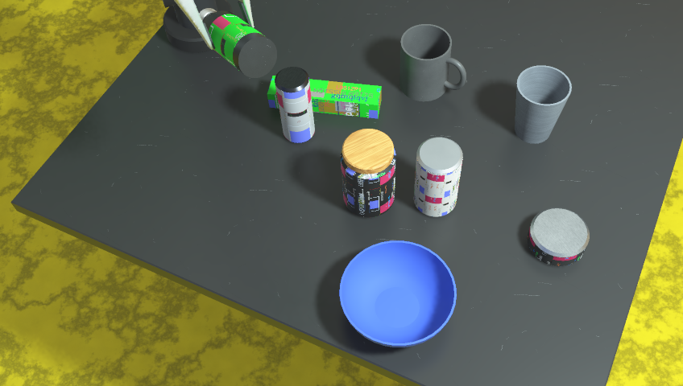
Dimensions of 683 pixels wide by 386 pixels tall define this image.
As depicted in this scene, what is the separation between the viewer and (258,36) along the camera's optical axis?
857 mm

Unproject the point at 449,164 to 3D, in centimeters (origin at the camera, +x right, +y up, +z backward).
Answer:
(15.2, 4.0, -108.0)

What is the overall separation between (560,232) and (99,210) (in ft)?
2.323

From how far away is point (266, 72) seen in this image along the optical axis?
0.884 meters

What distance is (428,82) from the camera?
126.7 centimetres

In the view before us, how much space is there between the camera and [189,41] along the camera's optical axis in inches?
53.84

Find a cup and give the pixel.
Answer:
[540, 90]

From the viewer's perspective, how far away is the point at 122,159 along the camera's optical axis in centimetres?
126.4

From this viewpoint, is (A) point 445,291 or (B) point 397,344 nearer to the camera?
(B) point 397,344

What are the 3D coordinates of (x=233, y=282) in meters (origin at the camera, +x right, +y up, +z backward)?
(-0.160, -0.132, -1.127)

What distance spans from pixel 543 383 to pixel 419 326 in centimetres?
18.1

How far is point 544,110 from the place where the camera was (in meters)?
1.161

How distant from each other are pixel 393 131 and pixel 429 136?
2.39 inches

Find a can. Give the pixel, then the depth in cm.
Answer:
(558, 236), 110.7 cm

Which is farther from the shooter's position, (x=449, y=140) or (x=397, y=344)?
(x=449, y=140)

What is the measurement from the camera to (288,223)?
46.45 inches

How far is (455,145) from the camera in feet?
3.602

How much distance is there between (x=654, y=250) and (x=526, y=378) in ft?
3.484

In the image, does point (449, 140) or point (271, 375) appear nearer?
point (449, 140)
